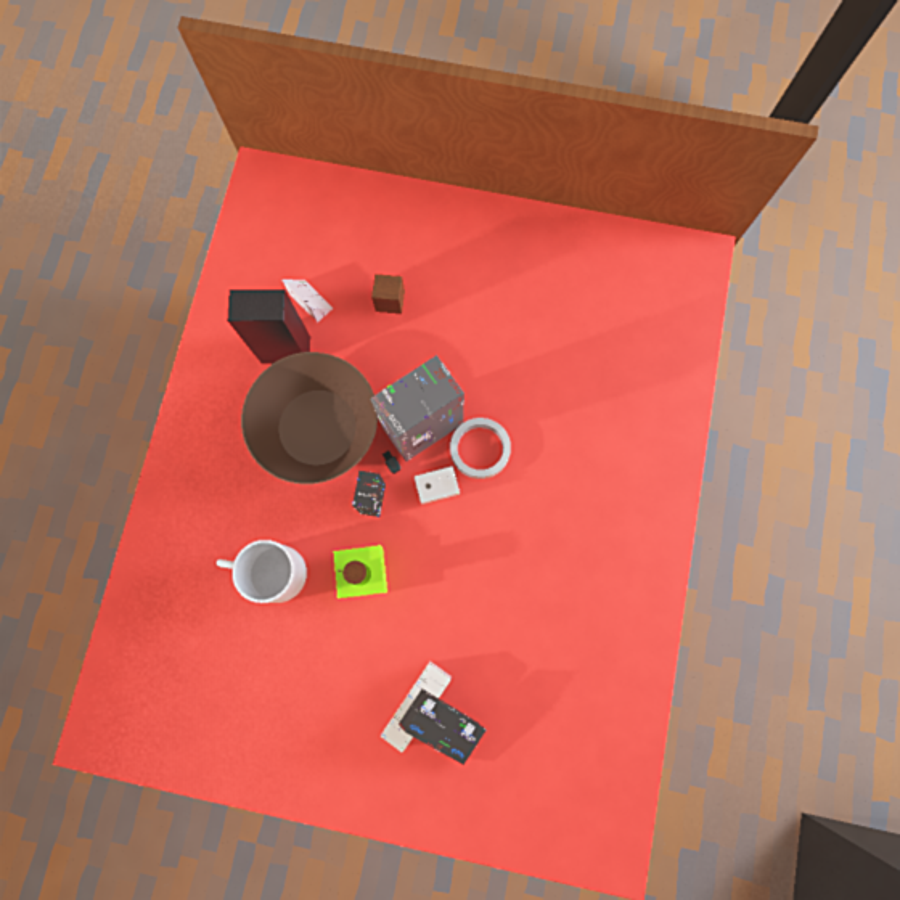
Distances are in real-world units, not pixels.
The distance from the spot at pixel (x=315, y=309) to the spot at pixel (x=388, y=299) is 5 in.
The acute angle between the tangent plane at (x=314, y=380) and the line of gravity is 34 deg.
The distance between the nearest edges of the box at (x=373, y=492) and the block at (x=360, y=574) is 2 in.
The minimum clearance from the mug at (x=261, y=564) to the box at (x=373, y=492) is 5 in.
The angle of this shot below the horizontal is 78 deg.
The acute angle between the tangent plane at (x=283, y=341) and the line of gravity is 0 deg.
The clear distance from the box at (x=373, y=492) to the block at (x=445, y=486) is 2 in.
